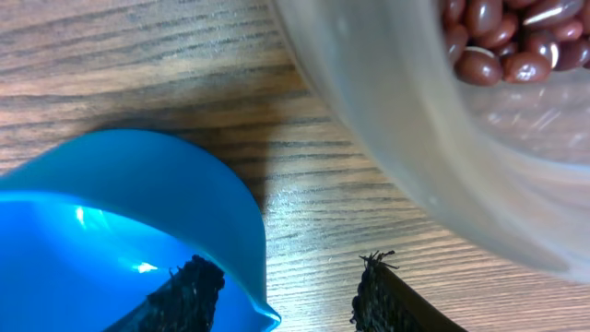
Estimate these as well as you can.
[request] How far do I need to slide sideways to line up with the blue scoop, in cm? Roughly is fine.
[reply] left by 3
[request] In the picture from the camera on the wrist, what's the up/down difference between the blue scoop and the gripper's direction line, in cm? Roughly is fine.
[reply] up by 4
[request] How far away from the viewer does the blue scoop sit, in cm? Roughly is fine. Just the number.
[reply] 6
